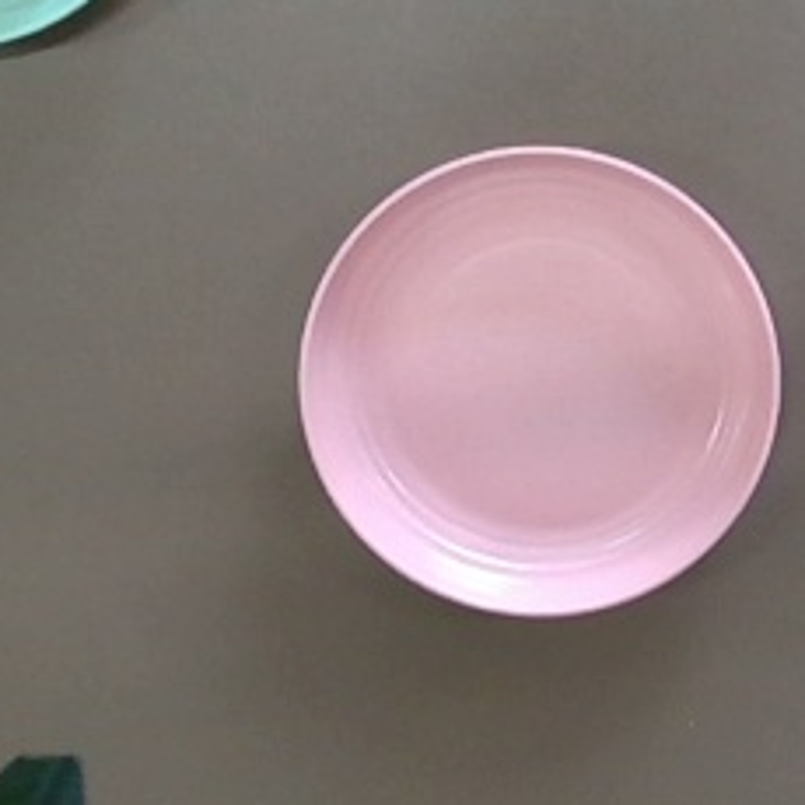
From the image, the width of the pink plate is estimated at 0.20 m.
